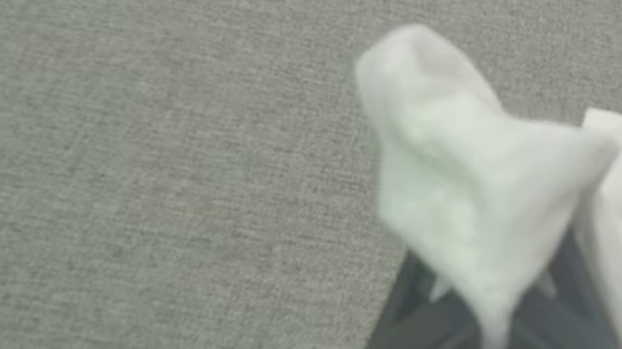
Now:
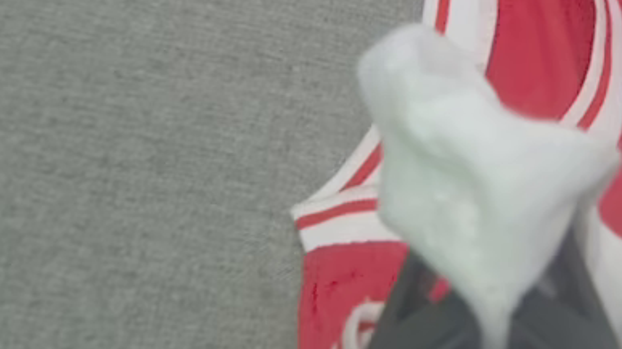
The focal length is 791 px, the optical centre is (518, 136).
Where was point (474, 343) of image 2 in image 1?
on the gripper
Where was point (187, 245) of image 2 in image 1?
out of view
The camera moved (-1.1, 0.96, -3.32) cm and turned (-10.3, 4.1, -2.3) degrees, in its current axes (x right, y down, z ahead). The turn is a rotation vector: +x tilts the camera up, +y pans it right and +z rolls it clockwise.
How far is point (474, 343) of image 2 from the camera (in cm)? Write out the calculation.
In image 1: it moves with the camera, so can't triangulate
Depth ≈ 7.9 cm
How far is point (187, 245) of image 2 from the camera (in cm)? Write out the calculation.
In image 1: out of view, so can't triangulate
Depth ≈ 19.4 cm
